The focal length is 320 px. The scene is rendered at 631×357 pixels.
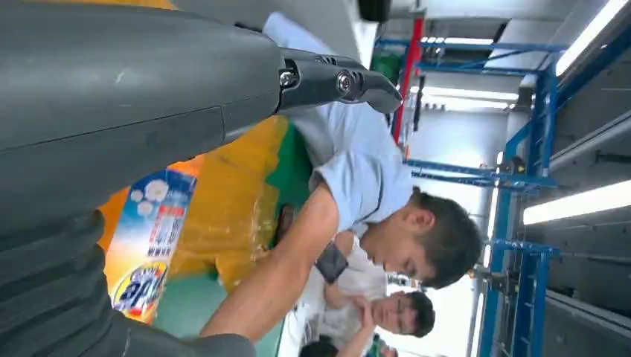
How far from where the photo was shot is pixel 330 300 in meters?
1.376

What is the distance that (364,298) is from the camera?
139.5 centimetres

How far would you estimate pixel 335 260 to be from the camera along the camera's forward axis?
1.075 m
